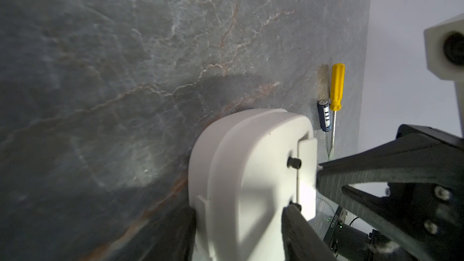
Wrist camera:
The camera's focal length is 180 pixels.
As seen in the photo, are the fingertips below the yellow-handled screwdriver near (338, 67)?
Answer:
yes
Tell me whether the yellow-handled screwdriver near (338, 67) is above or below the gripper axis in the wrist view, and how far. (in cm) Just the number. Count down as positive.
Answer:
-2.8
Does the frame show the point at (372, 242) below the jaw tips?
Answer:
yes
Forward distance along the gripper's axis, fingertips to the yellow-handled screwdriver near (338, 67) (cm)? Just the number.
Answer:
19.7
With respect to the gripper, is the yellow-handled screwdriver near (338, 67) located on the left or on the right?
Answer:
right
